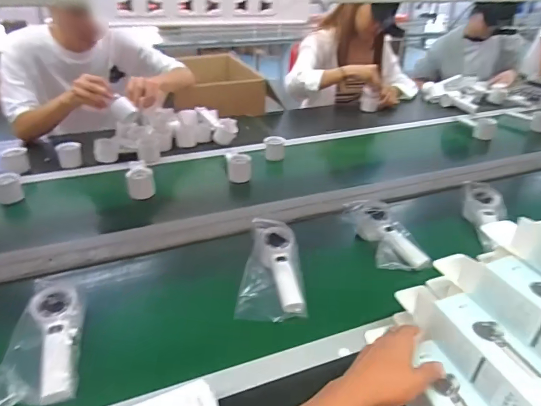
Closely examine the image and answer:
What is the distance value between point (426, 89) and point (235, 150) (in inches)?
41.80

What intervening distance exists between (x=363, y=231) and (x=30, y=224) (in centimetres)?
83.9

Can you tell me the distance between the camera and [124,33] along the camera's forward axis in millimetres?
1339

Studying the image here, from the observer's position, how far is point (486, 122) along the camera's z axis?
1352mm

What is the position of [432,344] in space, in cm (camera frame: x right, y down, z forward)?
(20.8, 18.3, 50.9)

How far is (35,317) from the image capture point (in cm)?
55.4

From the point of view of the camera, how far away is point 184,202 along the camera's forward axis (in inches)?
56.17

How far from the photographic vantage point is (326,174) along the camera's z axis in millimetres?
1759

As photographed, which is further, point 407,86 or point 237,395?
point 407,86

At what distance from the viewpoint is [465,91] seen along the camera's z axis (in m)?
1.753

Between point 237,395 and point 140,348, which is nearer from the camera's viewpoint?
point 237,395

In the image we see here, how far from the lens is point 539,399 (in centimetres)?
38.8

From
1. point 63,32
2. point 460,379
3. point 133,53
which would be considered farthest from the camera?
point 133,53

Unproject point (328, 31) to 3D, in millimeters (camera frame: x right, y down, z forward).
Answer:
(248, -729, 1677)

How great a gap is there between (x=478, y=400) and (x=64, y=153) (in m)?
1.129

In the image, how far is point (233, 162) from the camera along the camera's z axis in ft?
3.307

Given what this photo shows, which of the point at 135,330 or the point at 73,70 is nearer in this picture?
the point at 135,330

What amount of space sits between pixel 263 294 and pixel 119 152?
68.8 cm

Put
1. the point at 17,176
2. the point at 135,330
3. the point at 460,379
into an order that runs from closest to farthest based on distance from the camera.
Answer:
the point at 460,379 → the point at 135,330 → the point at 17,176

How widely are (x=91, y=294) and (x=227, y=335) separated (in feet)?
0.831

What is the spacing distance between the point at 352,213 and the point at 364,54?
1.112 m

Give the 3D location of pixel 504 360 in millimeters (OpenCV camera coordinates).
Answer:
(252, 170, 426)

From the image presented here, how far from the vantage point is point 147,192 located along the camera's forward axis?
39.04 inches
